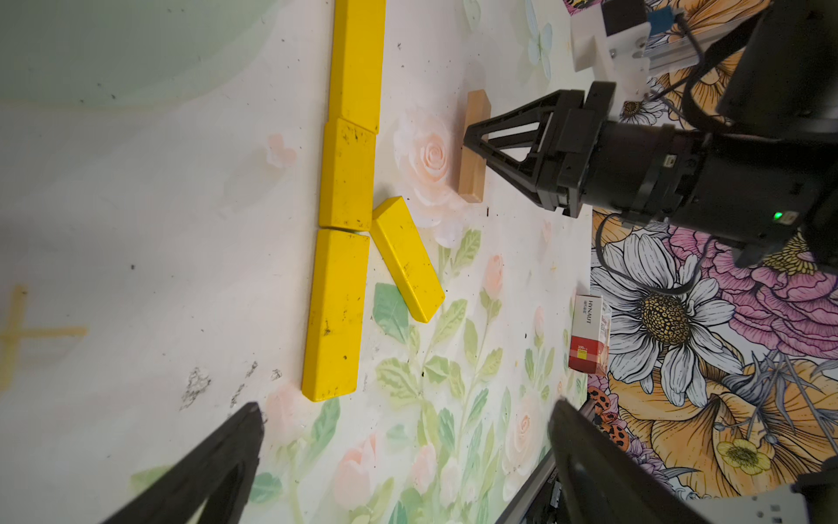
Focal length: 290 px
Question: how much to nudge the hand left or right for the straight stem at column 345, row 174
Use centimetres.
Answer: left 3.7

Question: Project the fingertip-to-tan wooden block at column 472, row 177 vector onto the approach axis: how long is it, in centimetres? Leave out the unit.
Answer: 20.1

Question: Along the gripper's pointing direction, how far is the fingertip plane from the shorter yellow block at column 406, row 259, in centimetres? Leave out the unit.
Answer: 12.0

Question: What two moves in the plane normal to the approach direction would put the TCP in line with the tan wooden block at column 472, row 177, in centimetres?
Answer: right 5.6 / up 2.6

Question: How far forward, along the gripper's axis, is the straight stem at column 345, row 174 from the tips of the jaws, in centimetres? Leave out the unit.
Answer: 10.8

